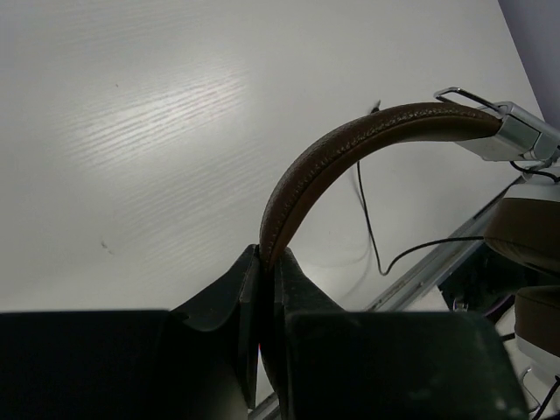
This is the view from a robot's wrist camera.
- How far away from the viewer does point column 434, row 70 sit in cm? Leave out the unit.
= 45.9
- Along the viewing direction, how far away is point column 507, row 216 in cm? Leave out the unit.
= 16.1
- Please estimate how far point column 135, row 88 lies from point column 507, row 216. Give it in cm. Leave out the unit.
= 29.0
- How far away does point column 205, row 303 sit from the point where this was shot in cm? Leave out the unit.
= 8.3
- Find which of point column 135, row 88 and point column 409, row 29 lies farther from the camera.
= point column 409, row 29
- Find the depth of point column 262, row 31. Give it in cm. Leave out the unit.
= 35.1
